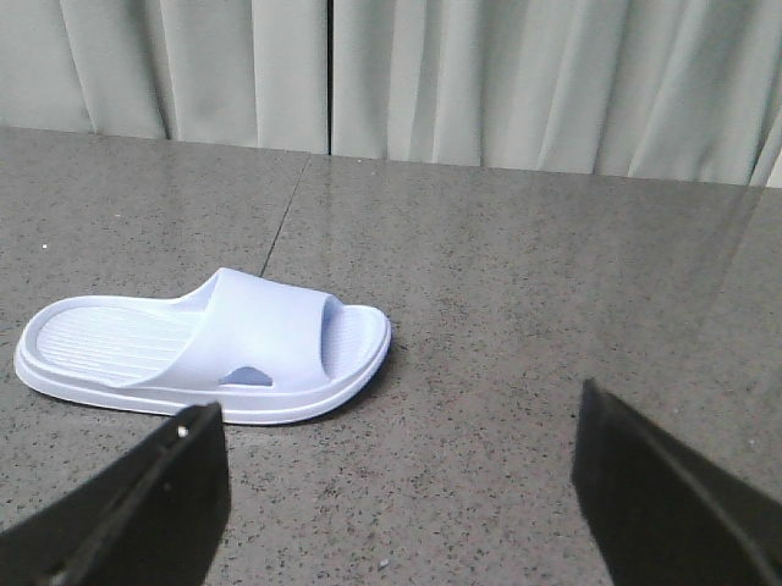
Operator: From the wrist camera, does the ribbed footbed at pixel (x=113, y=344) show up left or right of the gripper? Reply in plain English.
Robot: Pretty sure it's left.
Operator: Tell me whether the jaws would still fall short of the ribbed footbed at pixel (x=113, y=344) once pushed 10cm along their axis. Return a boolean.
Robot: true
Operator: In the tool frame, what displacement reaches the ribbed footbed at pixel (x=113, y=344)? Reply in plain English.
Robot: Go 18.4cm to the left, 10.8cm down and 25.6cm forward.
